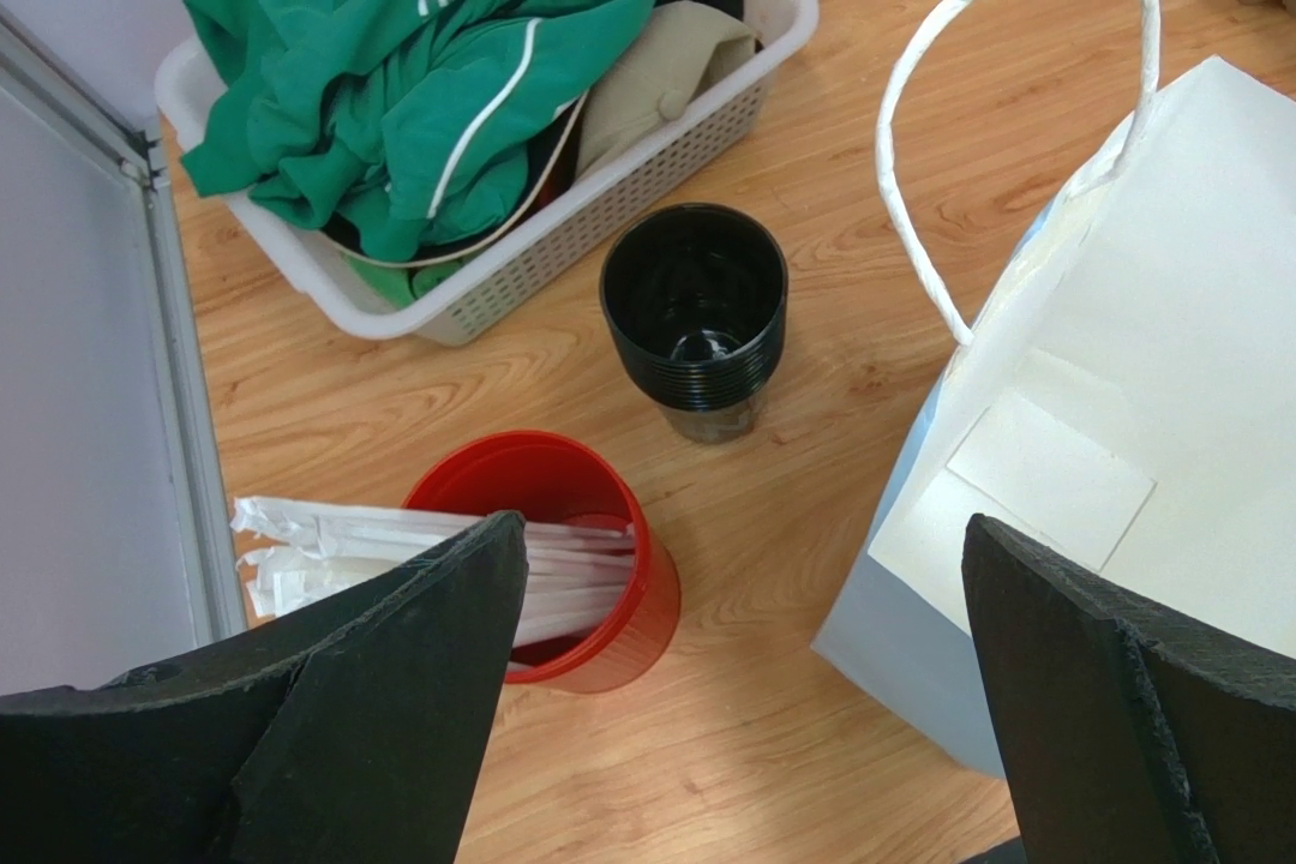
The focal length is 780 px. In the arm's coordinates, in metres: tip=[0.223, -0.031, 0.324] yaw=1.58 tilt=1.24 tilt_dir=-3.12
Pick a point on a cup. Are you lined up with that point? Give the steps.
Cup: at (695, 321)
Where the gripper would land if it went straight down: (765, 670)
Error right in the image ~ -0.039 m
Error up in the image ~ 0.184 m
Image right, in the arm's axes = (cos(yaw), sin(yaw)) = (cos(1.58), sin(1.58)) = (-0.009, 1.000)
Image up, in the arm's axes = (-sin(yaw), cos(yaw)) = (-1.000, -0.009)
Move = error right * image right + error up * image up = -0.039 * (-0.009, 1.000) + 0.184 * (-1.000, -0.009) = (-0.184, -0.041) m
New position = tip + move = (0.223, -0.031) + (-0.184, -0.041) = (0.039, -0.072) m
Distance to move = sqrt((-0.184)**2 + (-0.041)**2) = 0.189 m
Lined up (within 0.02 m)? 0.189 >= 0.02, so no
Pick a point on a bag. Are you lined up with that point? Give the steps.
Bag: at (1230, 414)
Where the gripper would land if it went straight down: (765, 670)
Error right in the image ~ 0.227 m
Error up in the image ~ 0.112 m
Image right, in the arm's axes = (cos(yaw), sin(yaw)) = (cos(1.58), sin(1.58)) = (-0.009, 1.000)
Image up, in the arm's axes = (-sin(yaw), cos(yaw)) = (-1.000, -0.009)
Move = error right * image right + error up * image up = 0.227 * (-0.009, 1.000) + 0.112 * (-1.000, -0.009) = (-0.114, 0.226) m
New position = tip + move = (0.223, -0.031) + (-0.114, 0.226) = (0.109, 0.195) m
Distance to move = sqrt((-0.114)**2 + 0.226**2) = 0.253 m
Lined up (within 0.02 m)? 0.253 >= 0.02, so no
